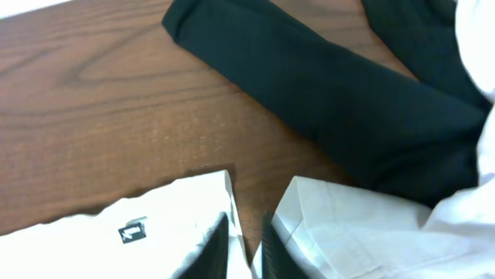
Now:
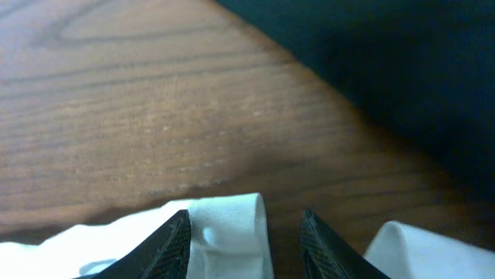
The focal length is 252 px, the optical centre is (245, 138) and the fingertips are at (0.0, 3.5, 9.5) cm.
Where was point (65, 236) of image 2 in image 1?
[112, 208]
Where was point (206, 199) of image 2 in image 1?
[197, 176]
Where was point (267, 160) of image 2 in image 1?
[230, 151]
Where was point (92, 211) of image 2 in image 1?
[125, 193]
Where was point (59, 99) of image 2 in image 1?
[87, 124]
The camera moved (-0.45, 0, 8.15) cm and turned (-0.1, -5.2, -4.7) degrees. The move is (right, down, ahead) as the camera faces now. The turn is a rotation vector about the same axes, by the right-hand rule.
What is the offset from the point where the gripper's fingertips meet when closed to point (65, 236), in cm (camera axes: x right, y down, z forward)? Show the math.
In image 1: (112, 208)
Lens distortion: small
Without the rotation = (112, 208) rotated by (0.1, 5.2, 4.7) degrees = (135, 195)
Parallax in x = 135 - 65 = 70 px
Pixels from centre = 135 - 245 = -110 px
Depth = (focal length × move right - pixels from centre × move ahead) / parallax = (252 × (-0.45) - (-110) × 8.15) / 70 = (-113.4 - (-896.5)) / 70 = 783.1 / 70 = 11.2 cm
Right of the camera = (x - centre x) × depth / focal length = (65 - 245) × 11.2 / 252 = -8.0 cm
Down from the camera = (y - centre y) × depth / focal length = (236 - 138) × 11.2 / 252 = 4.4 cm
From the fingertips = (right, down, depth) - fingertips = (-8.0, 4.4, 11.2) - (0.0, 3.5, 9.5) = (-8.0, 0.9, 1.7) cm
Between the fingers? no
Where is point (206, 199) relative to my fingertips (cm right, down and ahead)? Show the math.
In image 1: (197, 176)
Lens distortion: small
Without the rotation = (197, 176) rotated by (0.1, 5.2, 4.7) degrees = (217, 172)
Parallax in y = 172 - 199 = -27 px
Pixels from centre = 172 - 138 = 34 px
Depth = (focal length × move down - pixels from centre × move ahead) / parallax = (252 × 0 - 34 × 8.15) / (-27) = (0 - 277.1) / (-27) = -277.1 / (-27) = 10.3 cm
Right of the camera = (x - centre x) × depth / focal length = (206 - 245) × 10.3 / 252 = -1.6 cm
Down from the camera = (y - centre y) × depth / focal length = (199 - 138) × 10.3 / 252 = 2.5 cm
From the fingertips = (right, down, depth) - fingertips = (-1.6, 2.5, 10.3) - (0.0, 3.5, 9.5) = (-1.6, -1.0, 0.8) cm
Between the fingers? maybe
